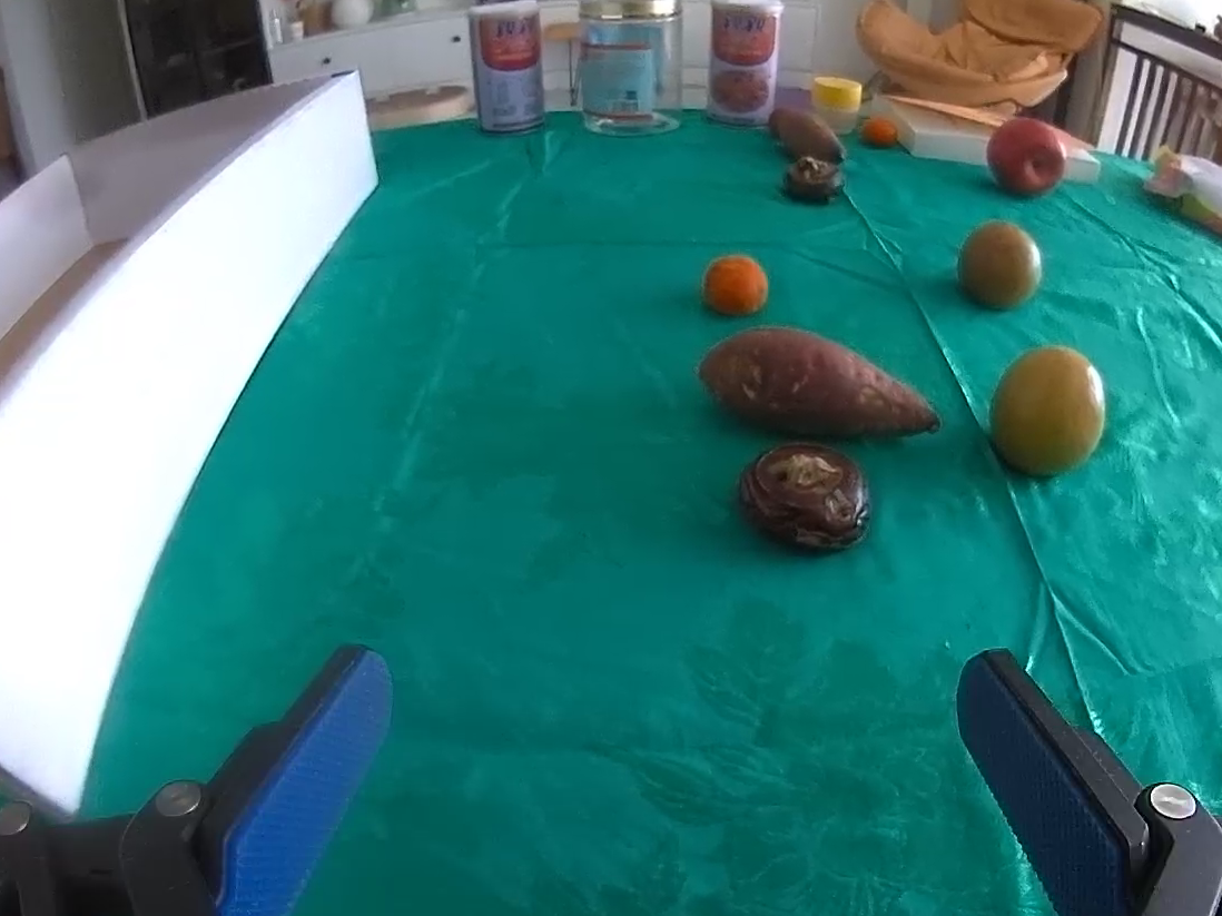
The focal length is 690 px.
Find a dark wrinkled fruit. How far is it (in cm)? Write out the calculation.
Pixel: (805, 495)
Edges: (739, 497), (868, 497)
Size in the image = 868 - 739 = 129 px
Physical size ~ 4.3 cm
Distance = focal length * physical size / size in the image = 690 * 4.3 / 129 = 23.0 cm
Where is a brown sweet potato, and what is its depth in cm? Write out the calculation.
Pixel: (787, 380)
Edges: (706, 354), (938, 427)
Size in the image = sqrt((938 - 706)**2 + (427 - 354)**2) = 243 px
Physical size ~ 9.5 cm
Distance = focal length * physical size / size in the image = 690 * 9.5 / 243 = 27.0 cm
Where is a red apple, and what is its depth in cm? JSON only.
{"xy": [1027, 158], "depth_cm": 46.0}
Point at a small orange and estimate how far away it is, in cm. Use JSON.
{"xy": [737, 289], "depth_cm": 32.3}
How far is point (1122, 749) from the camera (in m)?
0.166
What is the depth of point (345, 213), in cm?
41.9
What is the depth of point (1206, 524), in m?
0.231
